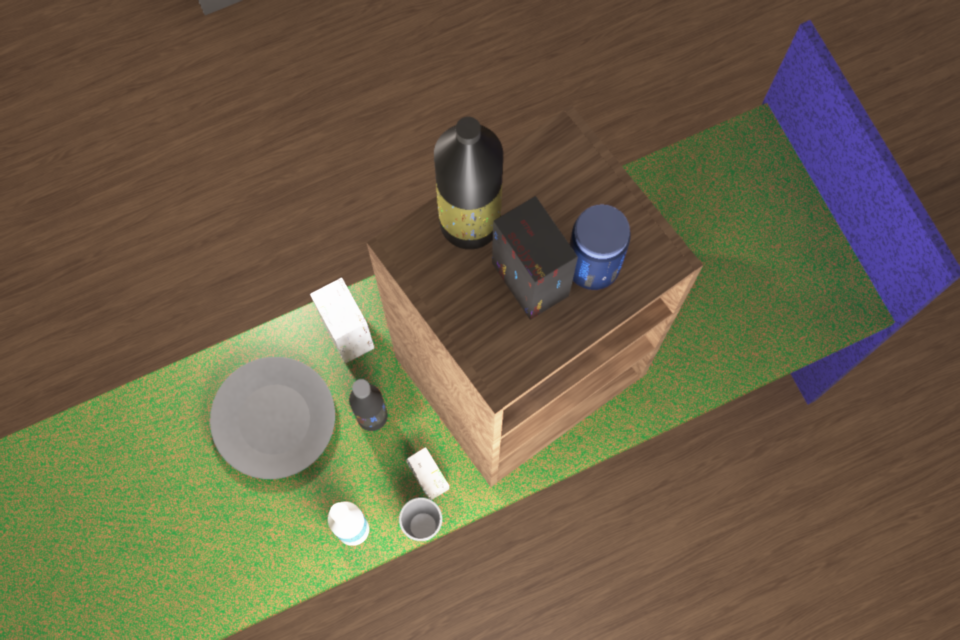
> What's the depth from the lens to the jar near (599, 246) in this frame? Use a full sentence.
The jar near (599, 246) has a depth from the camera of 1.64 m.
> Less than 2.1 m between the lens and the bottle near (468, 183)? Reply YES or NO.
YES.
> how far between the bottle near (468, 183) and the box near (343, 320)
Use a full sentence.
A straight line from the bottle near (468, 183) to the box near (343, 320) would be 0.75 m long.
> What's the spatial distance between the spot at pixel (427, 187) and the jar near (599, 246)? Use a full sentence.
From the spot at pixel (427, 187) to the jar near (599, 246) it is 1.68 m.
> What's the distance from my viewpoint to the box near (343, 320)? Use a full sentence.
The distance from the camera to the box near (343, 320) is 2.26 m.
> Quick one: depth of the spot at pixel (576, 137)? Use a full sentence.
Relative to the camera, the spot at pixel (576, 137) sits at a depth of 1.84 m.
